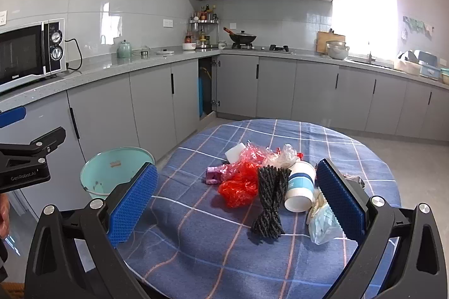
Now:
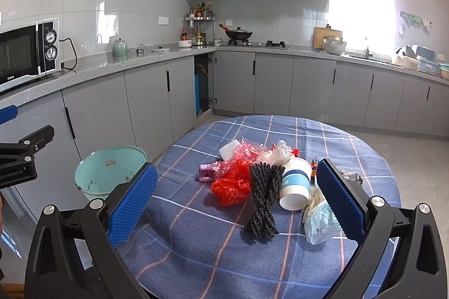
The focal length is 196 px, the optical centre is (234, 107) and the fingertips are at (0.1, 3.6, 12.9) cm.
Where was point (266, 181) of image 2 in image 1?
[273, 183]
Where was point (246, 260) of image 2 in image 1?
[253, 259]
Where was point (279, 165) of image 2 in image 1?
[286, 169]
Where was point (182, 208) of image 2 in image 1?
[189, 210]
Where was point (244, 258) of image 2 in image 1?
[251, 257]
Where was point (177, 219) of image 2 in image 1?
[185, 220]
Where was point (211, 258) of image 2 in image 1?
[219, 257]
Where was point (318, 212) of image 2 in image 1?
[322, 214]
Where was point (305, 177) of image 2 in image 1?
[309, 180]
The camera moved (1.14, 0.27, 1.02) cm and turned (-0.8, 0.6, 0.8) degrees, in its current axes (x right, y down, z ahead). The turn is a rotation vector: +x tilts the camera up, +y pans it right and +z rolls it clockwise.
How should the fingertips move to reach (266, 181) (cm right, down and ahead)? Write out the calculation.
In image 1: (273, 183)
Lens distortion: small
Without the rotation = (273, 183) rotated by (0.8, -0.6, -0.8) degrees = (272, 179)
Parallax in x = 272 − 266 = 6 px, too small to triangulate
Depth ≈ 27.5 cm
Right of the camera ≈ 4.7 cm
Down from the camera ≈ 11.0 cm
From the fingertips = (right, down, depth) − fingertips = (4.7, 11.0, 27.5) − (0.1, 3.6, 12.9) = (4.6, 7.4, 14.6) cm
Between the fingers? no
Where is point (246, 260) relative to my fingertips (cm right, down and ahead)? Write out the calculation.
In image 1: (253, 259)
Lens distortion: too large to triangulate
Depth ≈ 20.9 cm
Right of the camera ≈ 1.7 cm
Down from the camera ≈ 21.1 cm
From the fingertips = (right, down, depth) − fingertips = (1.7, 21.1, 20.9) − (0.1, 3.6, 12.9) = (1.6, 17.5, 8.0) cm
Between the fingers? no
